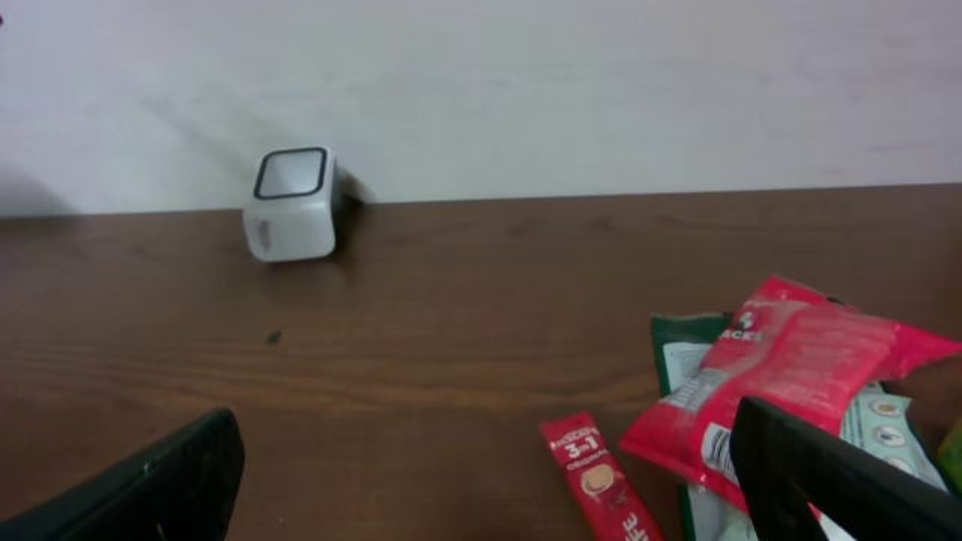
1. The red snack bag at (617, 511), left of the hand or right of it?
right
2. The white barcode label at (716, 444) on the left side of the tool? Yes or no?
no
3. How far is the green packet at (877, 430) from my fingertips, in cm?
24.8
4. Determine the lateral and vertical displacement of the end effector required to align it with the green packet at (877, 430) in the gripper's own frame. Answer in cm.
19.7 to the right / 10.0 down
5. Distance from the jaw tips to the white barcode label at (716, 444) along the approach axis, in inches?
4.1
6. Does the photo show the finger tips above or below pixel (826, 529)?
above
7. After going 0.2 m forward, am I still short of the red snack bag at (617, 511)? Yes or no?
no
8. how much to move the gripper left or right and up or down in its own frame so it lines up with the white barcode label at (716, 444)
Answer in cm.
11.3 to the right / 10.0 down
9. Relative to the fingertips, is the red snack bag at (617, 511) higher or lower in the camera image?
lower
